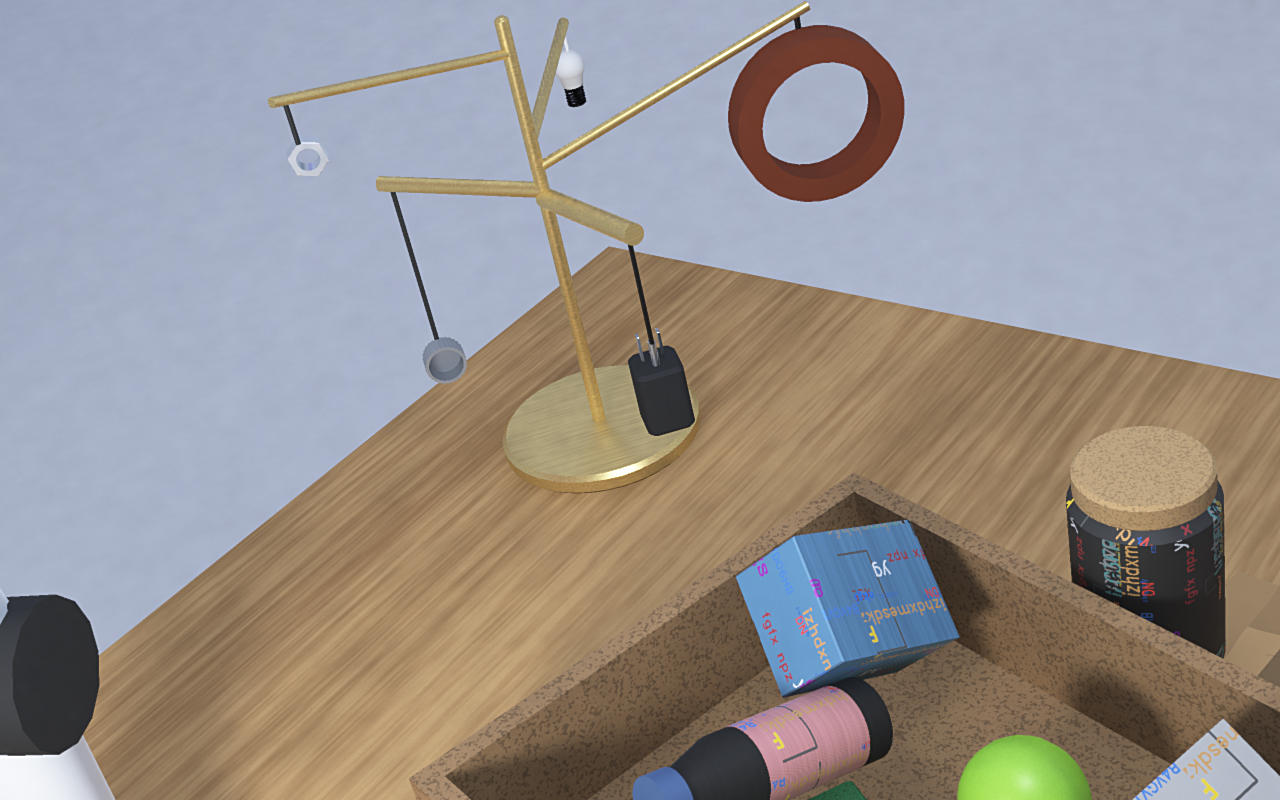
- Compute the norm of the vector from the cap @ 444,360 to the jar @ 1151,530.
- 1.7 ft
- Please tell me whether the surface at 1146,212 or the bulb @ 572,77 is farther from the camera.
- the surface at 1146,212
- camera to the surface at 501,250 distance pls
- 9.1 ft
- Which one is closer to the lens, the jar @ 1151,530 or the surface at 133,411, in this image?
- the jar @ 1151,530
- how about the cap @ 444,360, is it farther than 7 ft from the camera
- no
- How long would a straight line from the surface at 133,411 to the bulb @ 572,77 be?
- 5.0 ft
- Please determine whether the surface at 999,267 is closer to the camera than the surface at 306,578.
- no
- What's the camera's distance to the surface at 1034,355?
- 3.8 ft
